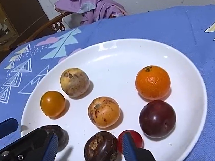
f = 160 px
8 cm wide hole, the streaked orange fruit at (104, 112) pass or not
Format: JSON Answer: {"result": true}
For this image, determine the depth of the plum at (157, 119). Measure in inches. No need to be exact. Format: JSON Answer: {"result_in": 6}
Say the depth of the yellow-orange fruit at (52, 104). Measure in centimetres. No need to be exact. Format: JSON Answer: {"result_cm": 23}
